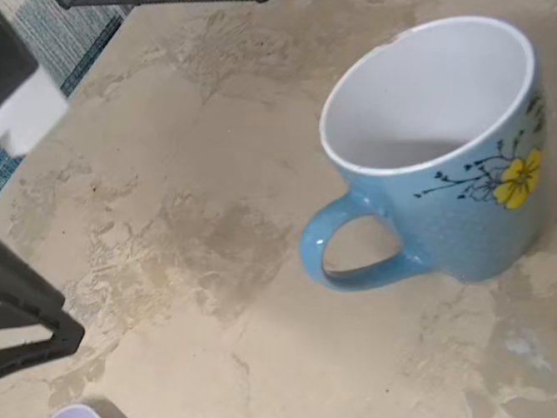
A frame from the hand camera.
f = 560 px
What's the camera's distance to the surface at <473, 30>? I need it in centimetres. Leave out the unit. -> 29.6
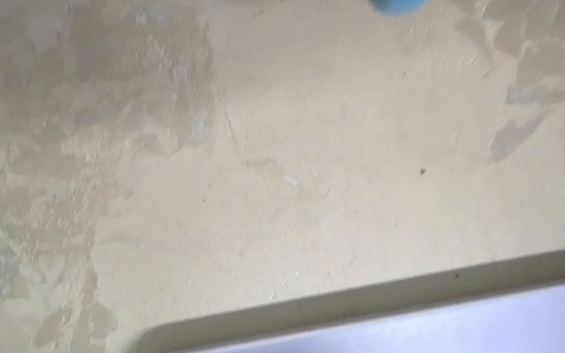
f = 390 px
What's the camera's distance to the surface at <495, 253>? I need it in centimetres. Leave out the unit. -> 21.4
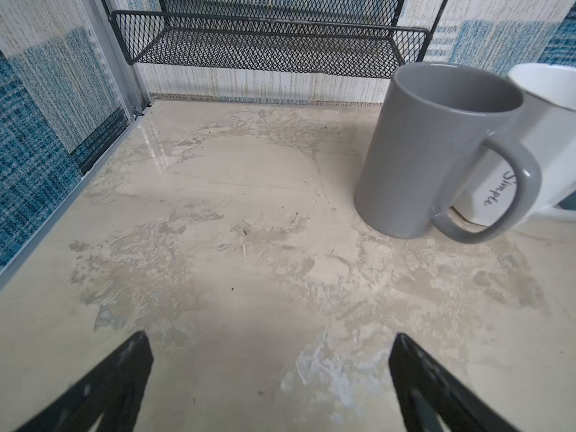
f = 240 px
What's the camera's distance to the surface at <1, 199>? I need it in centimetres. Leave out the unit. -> 24.0
